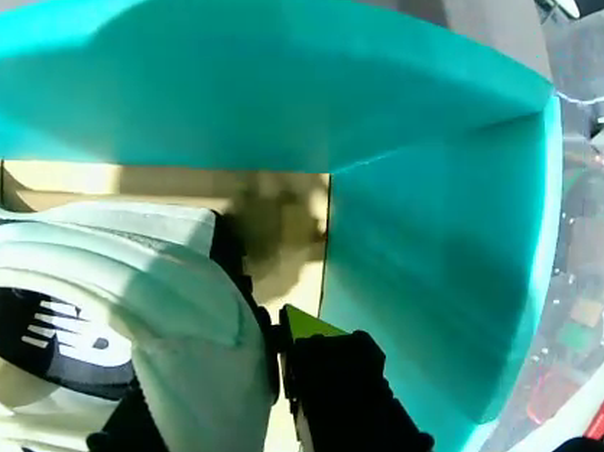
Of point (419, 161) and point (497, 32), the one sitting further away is point (497, 32).
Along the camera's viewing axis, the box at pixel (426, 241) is 8.8 centimetres out.
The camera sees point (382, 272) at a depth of 11.6 centimetres.
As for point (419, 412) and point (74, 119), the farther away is point (419, 412).
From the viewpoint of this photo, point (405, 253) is 10.0 centimetres away.
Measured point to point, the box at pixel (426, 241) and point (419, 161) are 2.5 centimetres apart.
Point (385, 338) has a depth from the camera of 11.0 centimetres.
